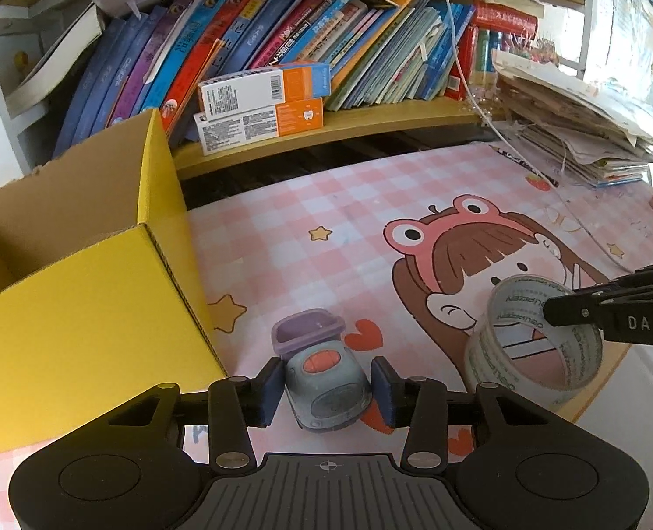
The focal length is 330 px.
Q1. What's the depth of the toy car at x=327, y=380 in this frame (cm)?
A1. From the lens, the toy car at x=327, y=380 is about 12.7 cm away.

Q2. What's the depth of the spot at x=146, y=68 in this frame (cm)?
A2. From the lens, the spot at x=146, y=68 is about 27.9 cm away.

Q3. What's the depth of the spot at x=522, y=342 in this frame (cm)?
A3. From the lens, the spot at x=522, y=342 is about 19.3 cm away.

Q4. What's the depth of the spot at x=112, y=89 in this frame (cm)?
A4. From the lens, the spot at x=112, y=89 is about 27.6 cm away.

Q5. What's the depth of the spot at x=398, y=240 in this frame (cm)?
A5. From the lens, the spot at x=398, y=240 is about 27.4 cm away.

